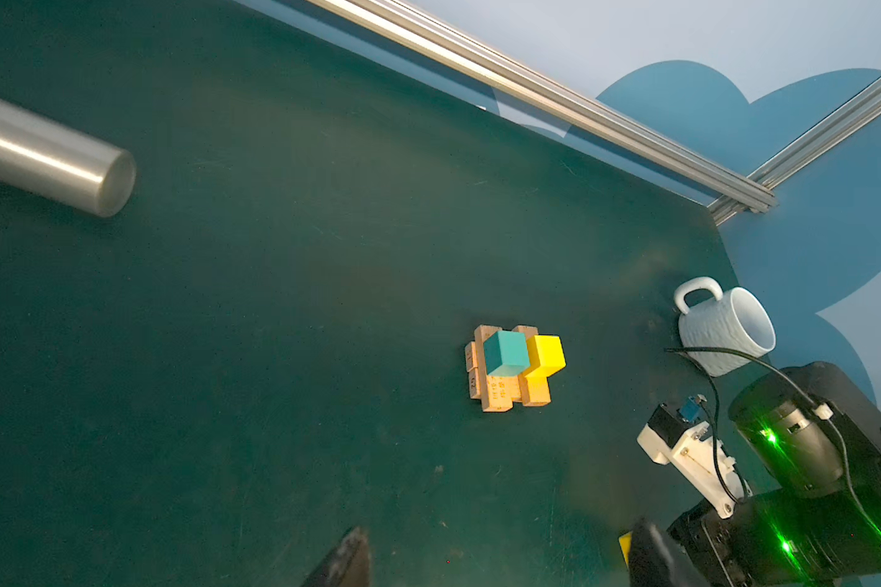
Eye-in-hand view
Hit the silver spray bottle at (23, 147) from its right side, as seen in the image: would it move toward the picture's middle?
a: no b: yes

a: no

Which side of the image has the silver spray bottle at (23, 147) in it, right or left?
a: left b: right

a: left

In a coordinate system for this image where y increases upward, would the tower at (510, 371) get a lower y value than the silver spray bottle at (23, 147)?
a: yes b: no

a: yes

